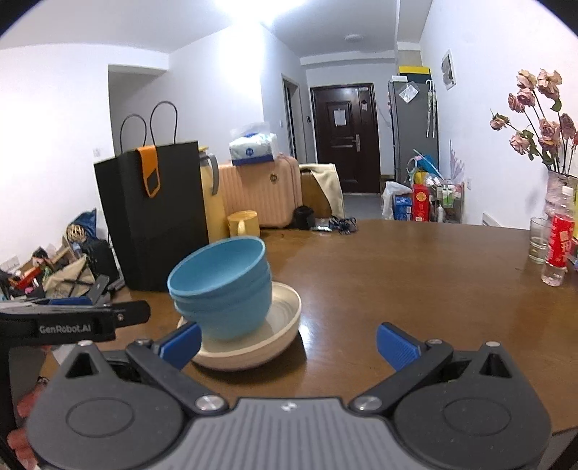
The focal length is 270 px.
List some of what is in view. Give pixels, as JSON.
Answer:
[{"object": "water glass", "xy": [538, 239]}]

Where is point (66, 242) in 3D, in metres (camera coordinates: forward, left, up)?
(1.706, 1.919, 0.163)

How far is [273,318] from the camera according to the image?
0.42 m

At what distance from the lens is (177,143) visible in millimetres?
588

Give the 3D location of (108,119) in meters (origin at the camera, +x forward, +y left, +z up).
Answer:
(2.151, 2.005, 1.557)

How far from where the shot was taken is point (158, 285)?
0.58 metres

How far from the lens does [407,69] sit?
99.62 inches

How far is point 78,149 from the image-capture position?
1890mm

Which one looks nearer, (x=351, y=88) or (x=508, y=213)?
(x=508, y=213)

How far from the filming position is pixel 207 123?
295.7 cm

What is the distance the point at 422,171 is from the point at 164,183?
2.77m

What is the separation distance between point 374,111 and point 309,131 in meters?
1.30

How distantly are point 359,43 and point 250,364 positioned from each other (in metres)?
4.90

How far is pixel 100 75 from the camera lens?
185.3cm

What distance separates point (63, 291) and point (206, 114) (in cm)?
259.9

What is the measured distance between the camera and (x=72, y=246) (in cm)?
176.7

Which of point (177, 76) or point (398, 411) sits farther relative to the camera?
point (177, 76)

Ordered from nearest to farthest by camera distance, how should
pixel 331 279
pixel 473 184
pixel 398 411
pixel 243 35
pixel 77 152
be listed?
pixel 398 411 → pixel 331 279 → pixel 473 184 → pixel 77 152 → pixel 243 35
